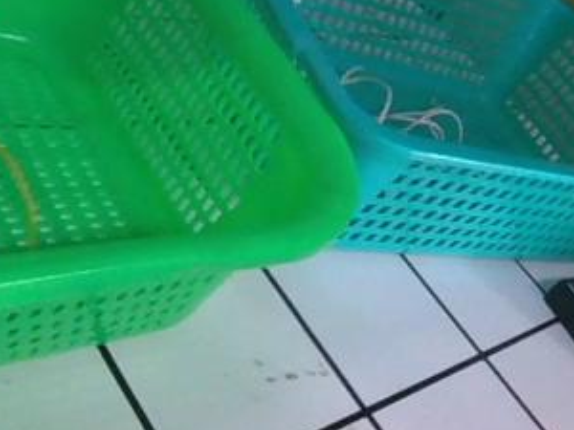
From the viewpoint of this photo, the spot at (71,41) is 41.3 centimeters away.
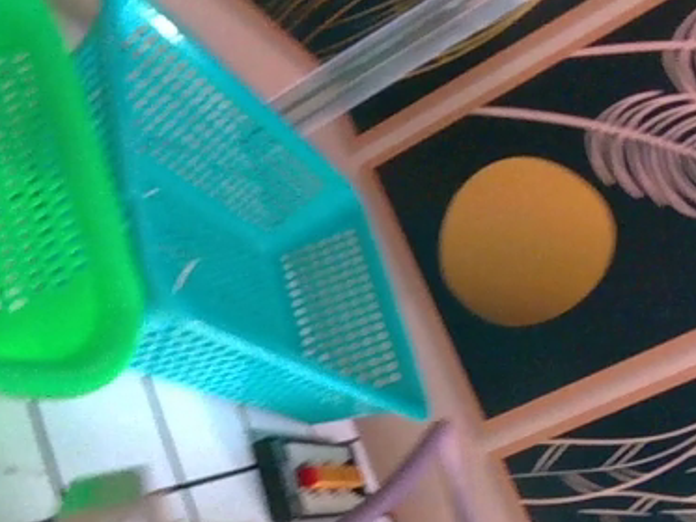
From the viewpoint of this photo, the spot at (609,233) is 73.6 centimeters away.
